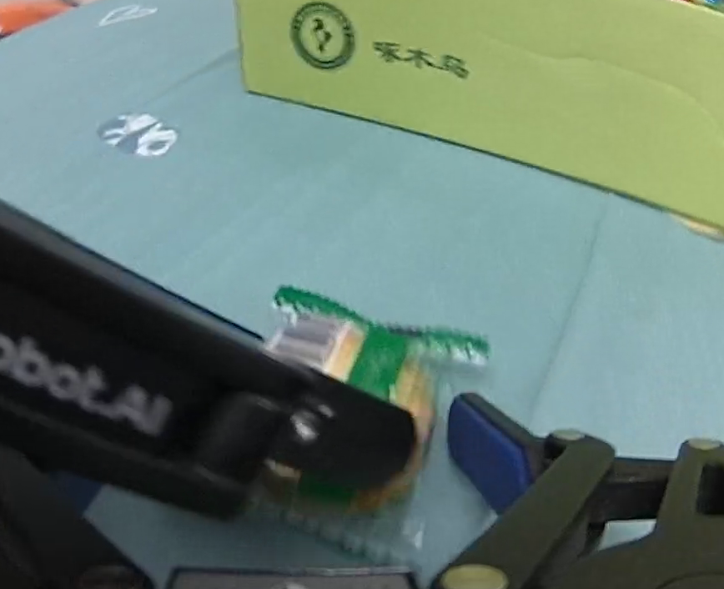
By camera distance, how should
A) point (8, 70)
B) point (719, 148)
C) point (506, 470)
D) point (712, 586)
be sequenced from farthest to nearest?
1. point (8, 70)
2. point (719, 148)
3. point (506, 470)
4. point (712, 586)

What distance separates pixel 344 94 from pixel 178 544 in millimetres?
226

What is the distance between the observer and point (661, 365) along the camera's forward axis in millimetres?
186

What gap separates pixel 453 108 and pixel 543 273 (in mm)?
96

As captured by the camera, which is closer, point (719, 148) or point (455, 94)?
point (719, 148)

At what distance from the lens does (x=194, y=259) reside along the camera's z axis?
0.720 feet

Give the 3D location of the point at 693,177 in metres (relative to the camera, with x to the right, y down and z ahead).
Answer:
(0.142, -0.047, 0.233)

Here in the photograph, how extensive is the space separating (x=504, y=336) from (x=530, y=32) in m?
0.13

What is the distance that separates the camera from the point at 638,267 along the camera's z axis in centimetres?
22.2

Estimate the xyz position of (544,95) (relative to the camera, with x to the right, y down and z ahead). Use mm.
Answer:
(79, -83, 247)

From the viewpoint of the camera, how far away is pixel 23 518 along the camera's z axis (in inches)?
2.49

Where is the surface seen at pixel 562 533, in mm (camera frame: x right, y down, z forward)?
(25, 29, 70)

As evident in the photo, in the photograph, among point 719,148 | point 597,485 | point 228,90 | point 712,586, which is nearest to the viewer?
point 712,586

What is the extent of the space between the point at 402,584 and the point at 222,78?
1.083 ft

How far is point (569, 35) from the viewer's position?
0.739ft

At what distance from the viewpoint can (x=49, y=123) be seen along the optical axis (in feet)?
0.99

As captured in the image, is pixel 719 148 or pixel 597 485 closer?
pixel 597 485

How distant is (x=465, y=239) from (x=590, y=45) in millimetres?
95

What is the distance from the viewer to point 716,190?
0.23m

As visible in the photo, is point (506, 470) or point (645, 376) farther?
point (645, 376)

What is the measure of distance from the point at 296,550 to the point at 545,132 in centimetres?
20.0

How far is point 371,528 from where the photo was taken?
0.477 feet

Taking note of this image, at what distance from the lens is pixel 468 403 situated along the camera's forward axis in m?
0.14
